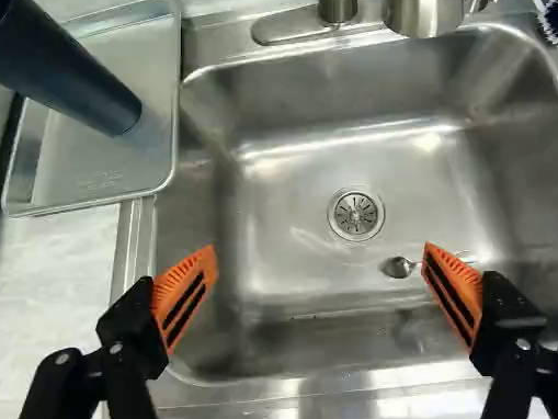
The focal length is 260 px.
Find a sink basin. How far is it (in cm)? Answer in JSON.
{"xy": [334, 154], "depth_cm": 54.5}
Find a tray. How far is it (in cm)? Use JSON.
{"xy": [67, 167], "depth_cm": 35.4}
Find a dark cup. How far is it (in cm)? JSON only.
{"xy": [67, 69], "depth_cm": 26.3}
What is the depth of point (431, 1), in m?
0.151
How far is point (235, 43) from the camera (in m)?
0.398
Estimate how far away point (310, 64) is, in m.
0.404
